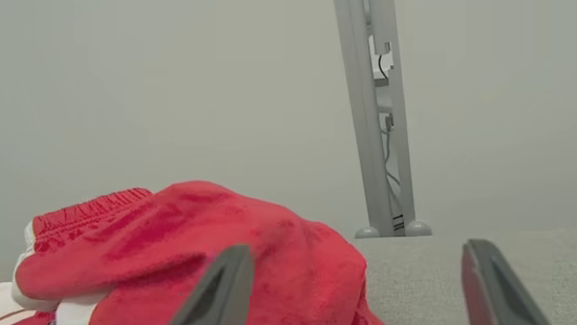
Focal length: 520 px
<question>What's the camera's distance to pixel column 336, row 125?</question>
<answer>Maybe 28.3 inches.</answer>
<question>Check: pixel column 332, row 142 nearer than 41 inches to camera? Return a boolean.</question>
<answer>true</answer>
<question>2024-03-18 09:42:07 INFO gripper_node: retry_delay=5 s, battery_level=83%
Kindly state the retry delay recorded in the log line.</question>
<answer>The recorded retry delay is 5 s.</answer>
<question>Report the point-to-point distance between pixel column 539, row 232 and the garment located at column 152, row 253.</question>
<answer>Looks like 12.6 inches.</answer>
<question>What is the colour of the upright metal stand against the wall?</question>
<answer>Grey.</answer>
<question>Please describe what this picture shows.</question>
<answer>A crumpled red garment with white parts lies on a grey surface in front of a plain pale wall, with a grey metal stand behind it and two gripper fingers at the bottom edge.</answer>
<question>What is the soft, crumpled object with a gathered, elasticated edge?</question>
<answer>A garment.</answer>
